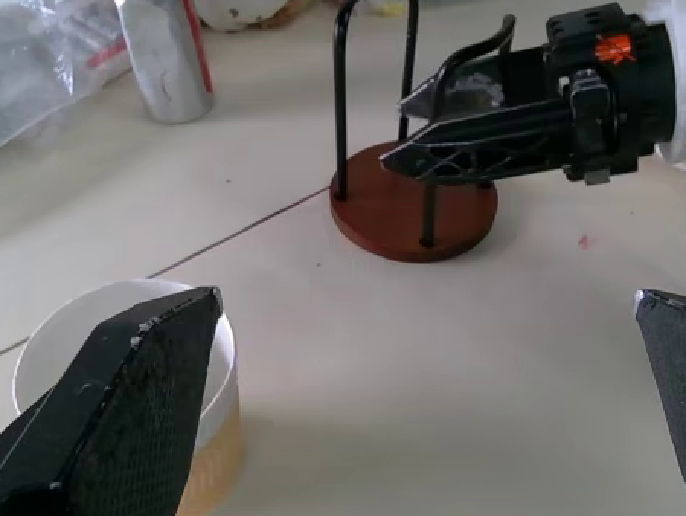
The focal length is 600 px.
Q: Tell me the distance between the small capped bottle at (159, 31) and the spot at pixel (41, 185). (in cm)
A: 12.7 cm
Q: what depth is the spot at pixel (580, 51) at
(in cm)
A: 22.5 cm
Q: Out of the spot at pixel (41, 185) and the spot at pixel (270, 37), which one is the farther away?
A: the spot at pixel (270, 37)
